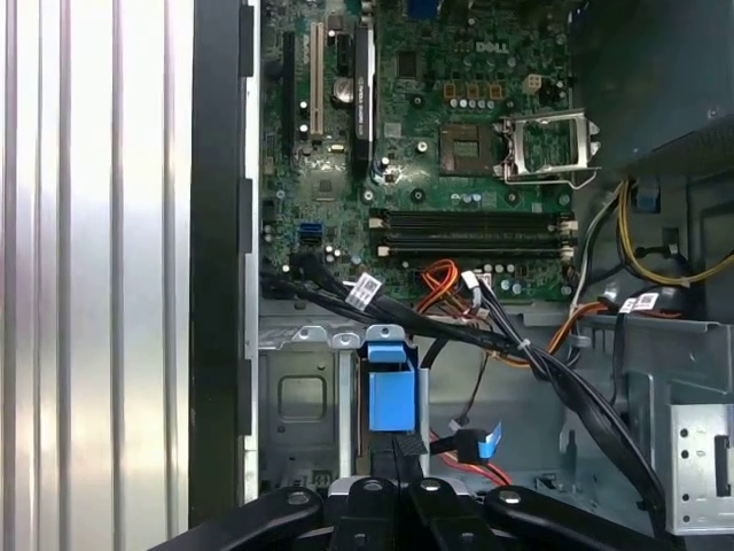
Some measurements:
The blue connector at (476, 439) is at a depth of 18.7 cm.
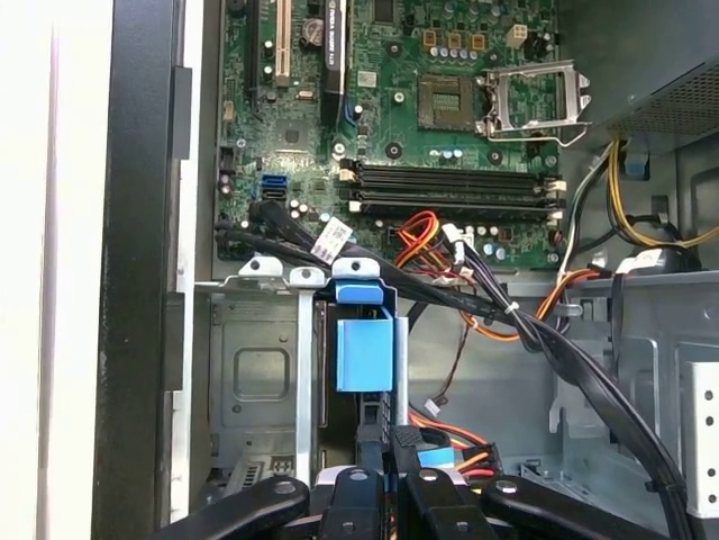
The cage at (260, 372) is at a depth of 30.8 cm.
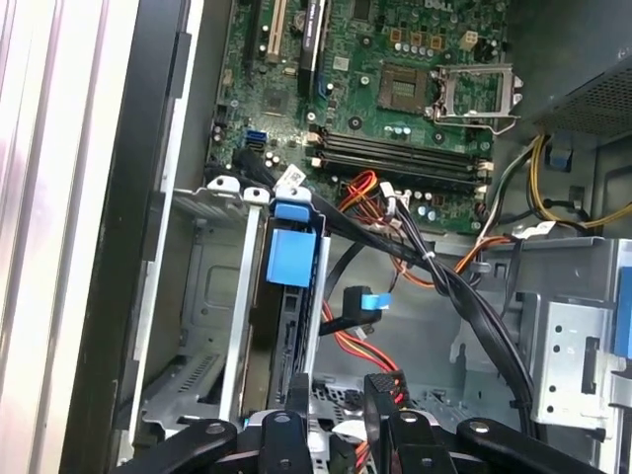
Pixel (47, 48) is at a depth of 34.6 cm.
